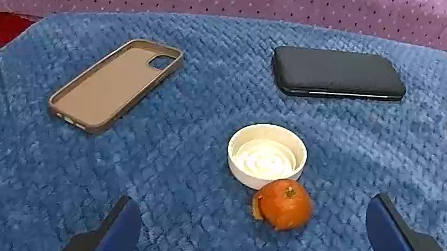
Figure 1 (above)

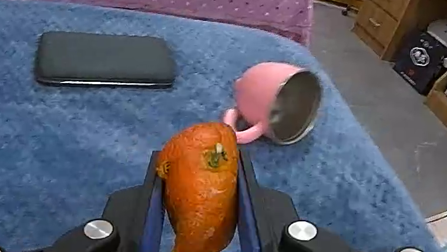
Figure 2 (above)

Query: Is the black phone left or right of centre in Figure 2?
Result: Left.
